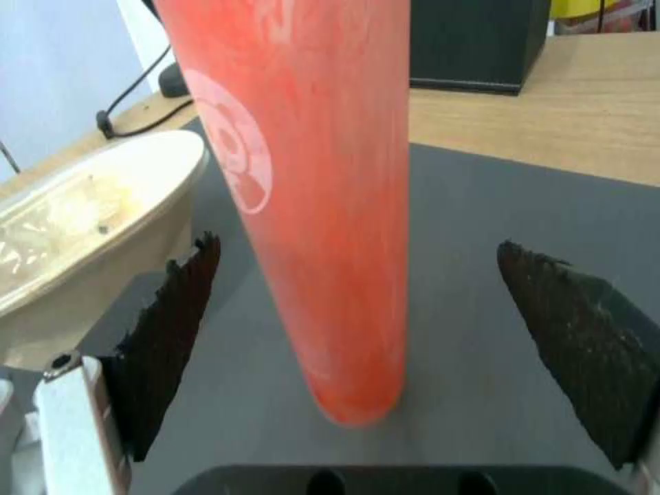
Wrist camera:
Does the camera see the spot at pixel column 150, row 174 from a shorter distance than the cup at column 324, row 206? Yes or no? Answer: No
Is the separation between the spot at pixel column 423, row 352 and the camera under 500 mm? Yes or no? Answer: Yes
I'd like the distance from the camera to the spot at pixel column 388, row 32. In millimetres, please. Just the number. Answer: 92
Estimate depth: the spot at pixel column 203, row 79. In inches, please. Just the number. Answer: 3.6
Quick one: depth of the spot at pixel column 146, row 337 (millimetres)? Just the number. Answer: 83
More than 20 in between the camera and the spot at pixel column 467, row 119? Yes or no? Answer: No
